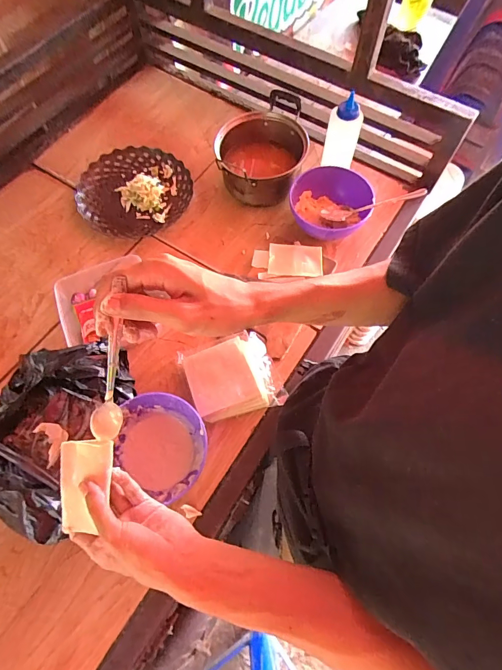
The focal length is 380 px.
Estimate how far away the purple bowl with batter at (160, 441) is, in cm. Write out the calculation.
Edges: (164, 392), (164, 504)
Physical size ≈ 16.4 cm
Size in pixels = 504 − 392 = 112 px
Distance = focal length × physical size / size in pixels = 380 × 16.4 / 112 = 55.6 cm
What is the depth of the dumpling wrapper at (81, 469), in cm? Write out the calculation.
Edges: (87, 440), (84, 534)
Physical size ≈ 9.6 cm
Size in pixels = √((87 − 84)² + (534 − 440)²) = 94 px
Distance = focal length × physical size / size in pixels = 380 × 9.6 / 94 = 38.8 cm
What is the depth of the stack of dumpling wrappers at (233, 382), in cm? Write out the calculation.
Edges: (190, 393), (272, 365)
Physical size ≈ 14.0 cm
Size in pixels = √((272 − 190)² + (393 − 365)²) = 87 px
Distance = focal length × physical size / size in pixels = 380 × 14.0 / 87 = 61.1 cm
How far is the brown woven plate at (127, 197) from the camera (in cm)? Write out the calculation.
Edges: (75, 192), (193, 192)
Physical size ≈ 24.6 cm
Size in pixels = 193 − 75 = 118 px
Distance = focal length × physical size / size in pixels = 380 × 24.6 / 118 = 79.2 cm
